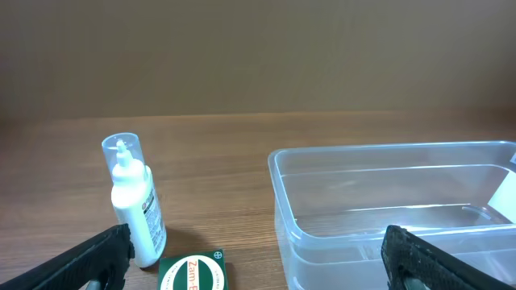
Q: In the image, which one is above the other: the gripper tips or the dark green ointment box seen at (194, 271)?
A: The gripper tips.
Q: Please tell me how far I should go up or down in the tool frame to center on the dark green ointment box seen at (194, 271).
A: Down by 13.8 centimeters.
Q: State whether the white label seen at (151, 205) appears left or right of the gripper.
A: Left.
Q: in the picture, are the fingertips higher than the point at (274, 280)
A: Yes.
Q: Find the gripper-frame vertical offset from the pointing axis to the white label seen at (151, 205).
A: Down by 8.8 centimeters.
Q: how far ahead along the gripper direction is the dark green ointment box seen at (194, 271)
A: 9.4 centimeters.
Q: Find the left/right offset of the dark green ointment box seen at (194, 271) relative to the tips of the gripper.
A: Left by 5.9 centimeters.
